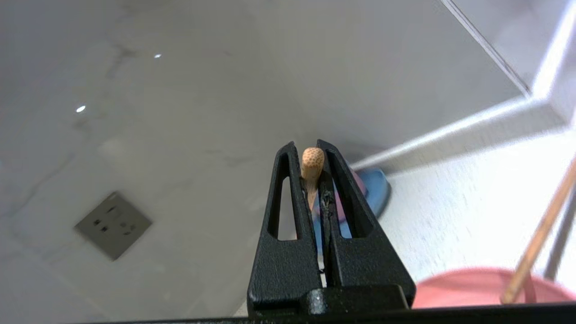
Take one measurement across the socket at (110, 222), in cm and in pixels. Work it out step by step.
Physical size ≈ 8.9 cm
Edges: (94, 208), (134, 242)
Size in pixels = √((134 − 94)² + (242 − 208)²) = 52 px
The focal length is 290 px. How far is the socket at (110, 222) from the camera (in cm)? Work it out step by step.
Depth = focal length × physical size / size in pixels = 290 × 8.9 / 52 = 49.6 cm
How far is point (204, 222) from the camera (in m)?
0.565
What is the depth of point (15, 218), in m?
0.455
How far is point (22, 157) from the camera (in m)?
0.470
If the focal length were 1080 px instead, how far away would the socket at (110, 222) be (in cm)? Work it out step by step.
Depth = focal length × physical size / size in pixels = 1080 × 8.9 / 52 = 184.8 cm
